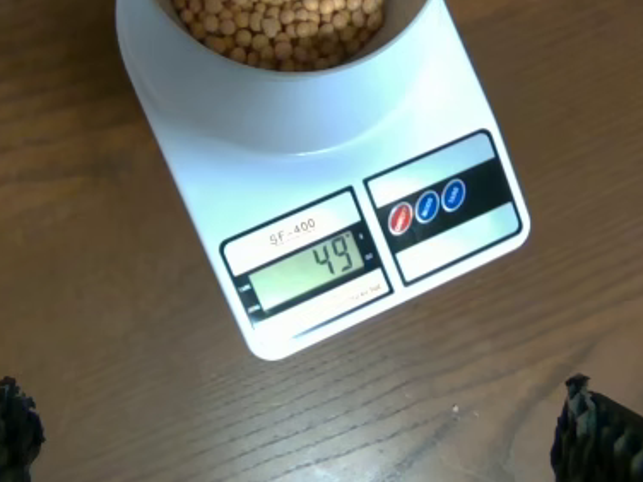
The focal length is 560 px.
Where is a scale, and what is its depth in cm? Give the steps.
Pixel: (354, 200)
Opposite edges: (170, 169), (462, 48)
Size in the image = √((462 - 170)² + (169 - 48)²) = 316 px
True size ≈ 15.0 cm
Depth = focal length × true size / size in the image = 560 × 15.0 / 316 = 26.6 cm
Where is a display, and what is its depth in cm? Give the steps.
Pixel: (327, 260)
Opposite edges: (256, 292), (357, 248)
Size in the image = √((357 - 256)² + (292 - 248)²) = 110 px
True size ≈ 5.1 cm
Depth = focal length × true size / size in the image = 560 × 5.1 / 110 = 26.0 cm
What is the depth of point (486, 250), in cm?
27.2
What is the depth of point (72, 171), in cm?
26.4
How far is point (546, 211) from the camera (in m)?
0.293
